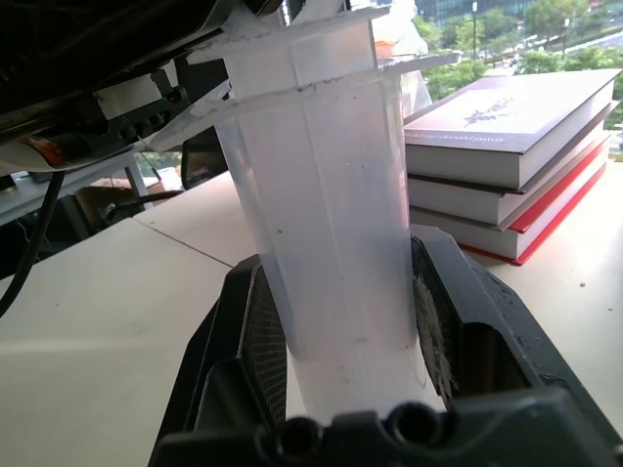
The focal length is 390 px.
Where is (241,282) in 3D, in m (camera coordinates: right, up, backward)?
(-0.014, -0.010, -0.079)

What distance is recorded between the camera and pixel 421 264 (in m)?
0.08

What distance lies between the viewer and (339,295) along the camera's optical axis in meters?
0.08

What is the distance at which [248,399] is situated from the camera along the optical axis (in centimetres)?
6.3

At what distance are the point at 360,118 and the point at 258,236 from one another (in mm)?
31

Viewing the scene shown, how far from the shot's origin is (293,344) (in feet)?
0.30

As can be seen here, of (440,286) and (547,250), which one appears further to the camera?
(547,250)

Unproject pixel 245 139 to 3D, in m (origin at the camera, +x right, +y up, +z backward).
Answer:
(-0.012, 0.017, -0.070)

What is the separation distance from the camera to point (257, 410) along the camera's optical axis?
64mm

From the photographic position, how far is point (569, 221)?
0.38 m

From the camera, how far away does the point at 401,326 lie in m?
0.09

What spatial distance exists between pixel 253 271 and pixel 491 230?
285mm

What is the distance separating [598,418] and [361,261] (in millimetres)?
44

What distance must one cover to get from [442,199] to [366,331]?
273 mm

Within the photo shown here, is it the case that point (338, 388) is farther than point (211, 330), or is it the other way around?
point (338, 388)

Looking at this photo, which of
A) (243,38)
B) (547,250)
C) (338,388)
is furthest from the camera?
(547,250)

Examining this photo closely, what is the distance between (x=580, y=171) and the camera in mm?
367

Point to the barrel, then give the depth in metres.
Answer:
(335, 264), 0.079 metres
